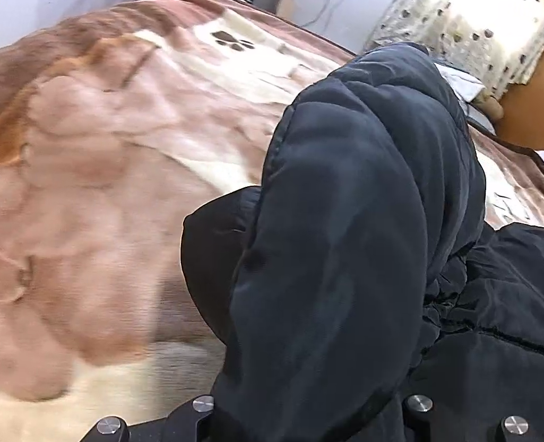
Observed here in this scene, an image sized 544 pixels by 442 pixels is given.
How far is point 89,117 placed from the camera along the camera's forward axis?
33.2 cm

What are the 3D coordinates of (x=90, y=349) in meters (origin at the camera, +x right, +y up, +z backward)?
(-0.139, -0.090, -0.204)

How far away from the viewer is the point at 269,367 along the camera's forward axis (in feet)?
0.225

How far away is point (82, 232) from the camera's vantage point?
262mm

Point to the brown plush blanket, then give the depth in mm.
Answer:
[52, 203], 268 mm

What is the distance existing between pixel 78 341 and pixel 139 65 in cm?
44.0

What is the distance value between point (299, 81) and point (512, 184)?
2.452ft

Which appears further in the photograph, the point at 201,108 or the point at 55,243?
the point at 201,108

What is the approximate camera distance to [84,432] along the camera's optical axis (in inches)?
6.40

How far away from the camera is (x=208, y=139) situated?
0.412m

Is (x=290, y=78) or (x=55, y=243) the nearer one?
(x=55, y=243)

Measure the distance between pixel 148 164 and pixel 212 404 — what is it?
31.1cm

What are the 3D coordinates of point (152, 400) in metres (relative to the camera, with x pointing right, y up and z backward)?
(-0.090, -0.124, -0.197)

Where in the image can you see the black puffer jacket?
(371, 230)

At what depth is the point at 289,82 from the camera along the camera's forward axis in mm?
655

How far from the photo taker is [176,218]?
0.316m

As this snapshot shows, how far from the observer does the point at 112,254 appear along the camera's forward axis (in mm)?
261

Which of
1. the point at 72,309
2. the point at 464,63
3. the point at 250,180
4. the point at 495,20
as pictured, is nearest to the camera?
the point at 72,309

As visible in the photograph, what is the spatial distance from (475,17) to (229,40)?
158.8 centimetres
